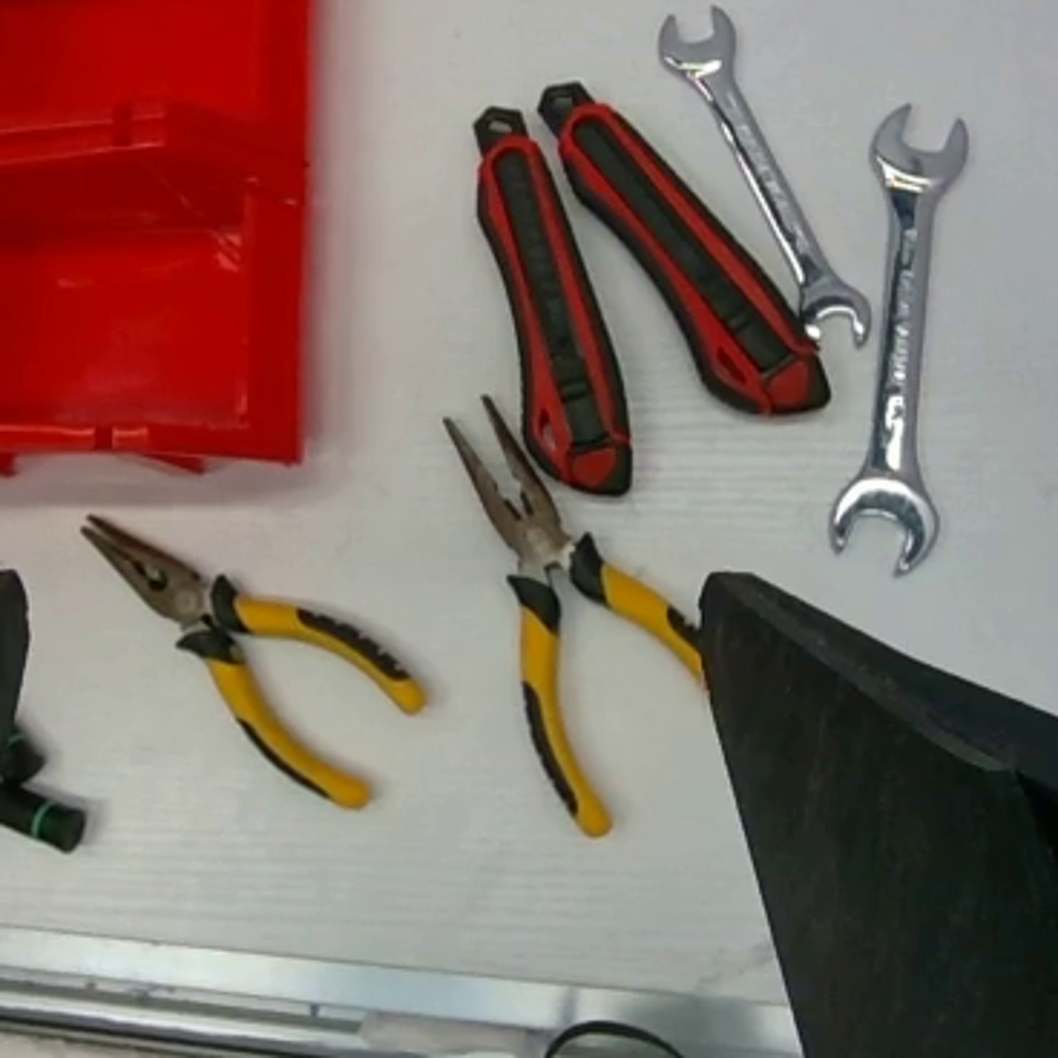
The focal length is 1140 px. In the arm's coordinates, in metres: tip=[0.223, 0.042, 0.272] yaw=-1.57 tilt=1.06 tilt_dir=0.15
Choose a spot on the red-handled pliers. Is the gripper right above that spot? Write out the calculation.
Red-handled pliers: pixel (544, 309)
Going straight down, the gripper lands at: (567, 642)
Offset right in the image ≈ -0.001 m
Offset up in the image ≈ 0.121 m
Image right, in the arm's axes = (cos(yaw), sin(yaw)) = (cos(-1.57), sin(-1.57)) = (0.001, -1.000)
Image up, in the arm's axes = (-sin(yaw), cos(yaw)) = (1.000, 0.001)
Move = offset right · image right + offset up · image up = -0.001 · (0.001, -1.000) + 0.121 · (1.000, 0.001) = (0.121, 0.001) m
Target = tip + move = (0.223, 0.042) + (0.121, 0.001) = (0.344, 0.043) m
Distance to move = √(0.121² + 0.001²) = 0.121 m
Lined up (within 0.02 m)? 0.121 ≥ 0.02, so no
